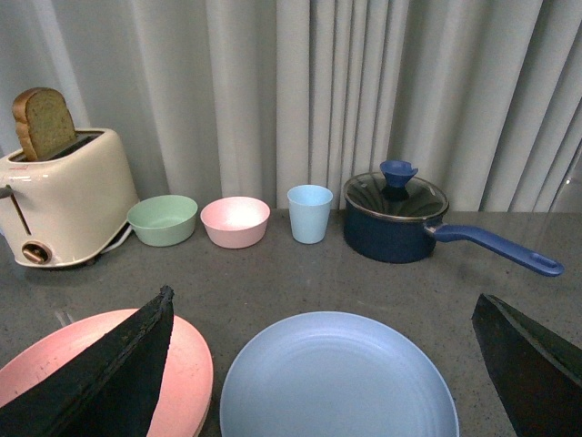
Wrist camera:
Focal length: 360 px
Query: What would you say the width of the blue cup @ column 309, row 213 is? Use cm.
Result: About 6.6 cm across.
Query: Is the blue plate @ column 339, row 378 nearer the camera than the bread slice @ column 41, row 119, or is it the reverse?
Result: The blue plate, by the look of it.
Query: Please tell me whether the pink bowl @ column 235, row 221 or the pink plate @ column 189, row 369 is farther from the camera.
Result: The pink bowl, it's more distant.
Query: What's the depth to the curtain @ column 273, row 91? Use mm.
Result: The curtain @ column 273, row 91 sits about 638 mm away.
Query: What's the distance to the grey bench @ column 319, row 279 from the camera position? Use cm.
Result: I'd say 54.1 cm.
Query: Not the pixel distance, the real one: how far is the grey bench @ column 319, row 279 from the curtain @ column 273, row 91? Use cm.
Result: roughly 33.8 cm
